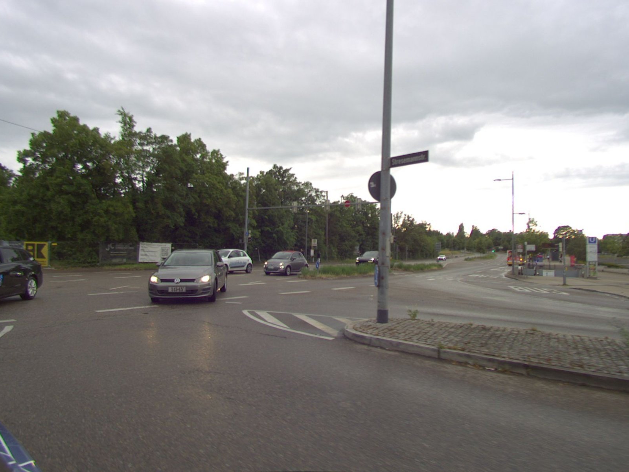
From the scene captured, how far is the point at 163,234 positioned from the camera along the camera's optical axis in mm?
39450

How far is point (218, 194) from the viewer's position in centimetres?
3718

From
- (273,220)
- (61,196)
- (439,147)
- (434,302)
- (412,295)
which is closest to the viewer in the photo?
(439,147)

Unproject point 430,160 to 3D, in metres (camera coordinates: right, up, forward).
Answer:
(2.04, 1.30, 6.97)

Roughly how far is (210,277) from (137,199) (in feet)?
75.1

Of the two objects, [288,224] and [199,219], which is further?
[288,224]

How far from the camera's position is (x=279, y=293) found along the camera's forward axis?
12.9m

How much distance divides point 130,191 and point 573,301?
1390 inches

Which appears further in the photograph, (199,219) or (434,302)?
(199,219)

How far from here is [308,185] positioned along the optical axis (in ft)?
211

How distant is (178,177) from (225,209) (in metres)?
5.45

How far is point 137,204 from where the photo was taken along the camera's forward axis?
1200 inches

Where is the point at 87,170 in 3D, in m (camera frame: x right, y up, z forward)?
(-20.19, 5.62, 34.36)

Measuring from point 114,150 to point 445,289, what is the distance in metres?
26.4

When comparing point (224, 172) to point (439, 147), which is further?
point (224, 172)

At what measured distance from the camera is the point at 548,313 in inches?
408

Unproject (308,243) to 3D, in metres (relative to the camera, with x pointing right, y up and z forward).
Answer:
(-0.93, -1.11, 58.24)

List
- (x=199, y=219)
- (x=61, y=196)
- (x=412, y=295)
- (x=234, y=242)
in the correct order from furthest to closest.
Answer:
(x=234, y=242) → (x=199, y=219) → (x=61, y=196) → (x=412, y=295)

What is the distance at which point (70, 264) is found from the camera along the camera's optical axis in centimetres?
2998

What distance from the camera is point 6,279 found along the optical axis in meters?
9.27

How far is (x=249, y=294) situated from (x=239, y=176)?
3533cm

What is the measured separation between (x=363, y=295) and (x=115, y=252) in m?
26.0

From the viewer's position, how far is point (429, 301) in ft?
39.0
